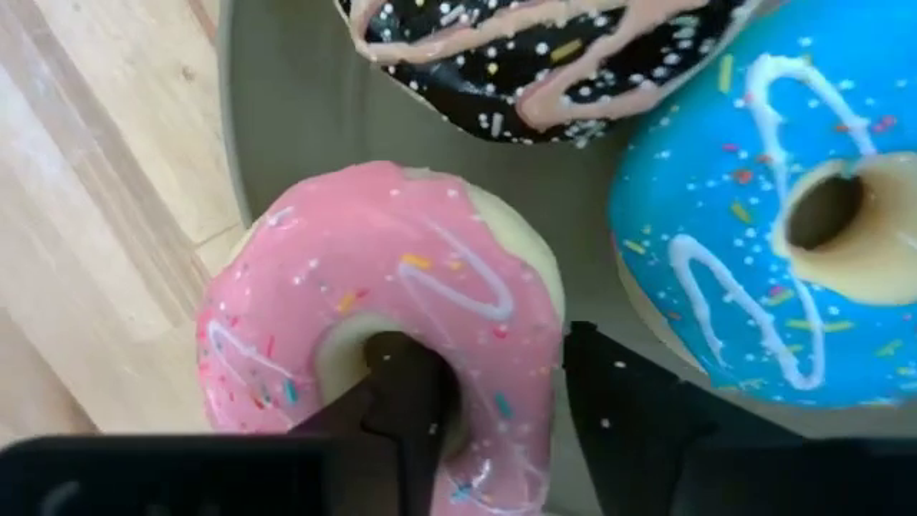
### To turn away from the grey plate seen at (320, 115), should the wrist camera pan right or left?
right

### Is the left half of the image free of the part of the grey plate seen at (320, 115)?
no

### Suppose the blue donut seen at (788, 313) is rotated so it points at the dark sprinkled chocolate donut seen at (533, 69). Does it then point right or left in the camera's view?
left

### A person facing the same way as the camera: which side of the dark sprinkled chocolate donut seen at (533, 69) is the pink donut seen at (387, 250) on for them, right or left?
left

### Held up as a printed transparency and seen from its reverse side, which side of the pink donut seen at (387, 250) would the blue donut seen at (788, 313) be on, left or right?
left

